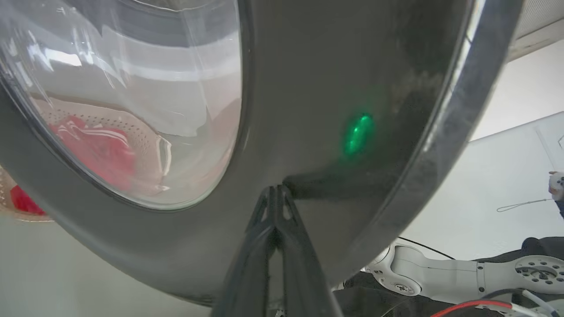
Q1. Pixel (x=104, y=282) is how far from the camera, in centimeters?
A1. 42.6 centimeters

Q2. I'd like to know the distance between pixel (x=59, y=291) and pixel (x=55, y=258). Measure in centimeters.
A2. 6.1 centimeters

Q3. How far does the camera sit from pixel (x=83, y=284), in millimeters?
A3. 401 millimeters

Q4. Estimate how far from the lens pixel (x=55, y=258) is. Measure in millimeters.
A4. 383 millimeters

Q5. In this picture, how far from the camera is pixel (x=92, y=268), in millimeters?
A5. 419 millimeters

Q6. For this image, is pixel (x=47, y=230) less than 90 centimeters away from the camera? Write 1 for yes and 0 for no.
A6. 1

